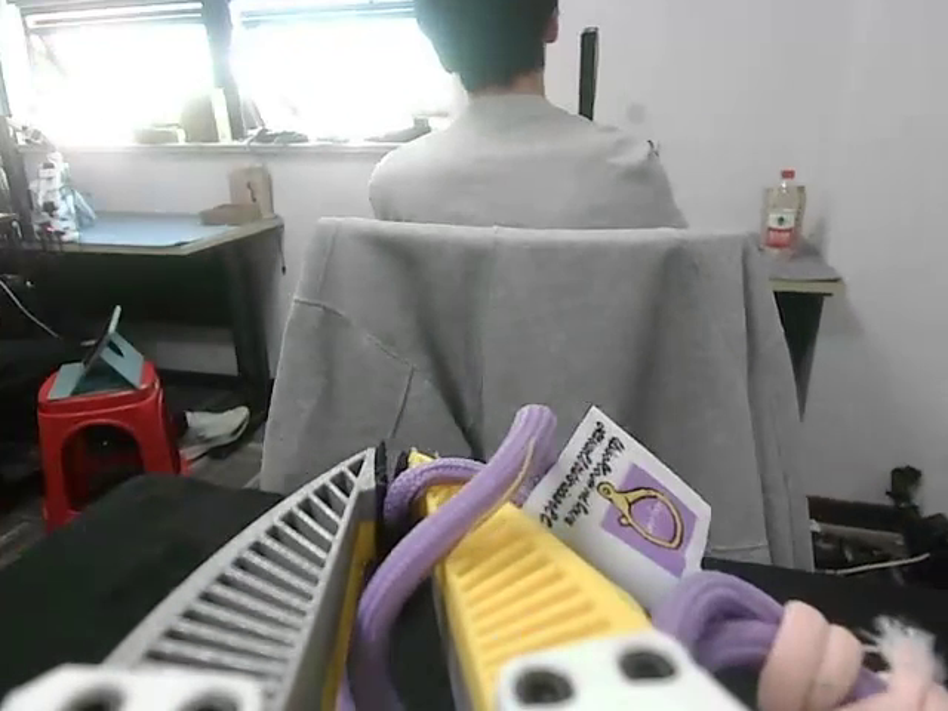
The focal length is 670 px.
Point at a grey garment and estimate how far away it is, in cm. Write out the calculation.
Location: (520, 341)
Endpoints: (285, 335), (795, 404)
Apparent span = √((795 - 285)² + (404 - 335)²) = 515 px
True span ≈ 55.0 cm
Depth = focal length × true span / apparent span = 670 × 55.0 / 515 = 71.6 cm
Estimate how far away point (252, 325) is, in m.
2.600
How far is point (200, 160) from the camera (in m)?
2.502
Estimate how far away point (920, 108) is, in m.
1.600
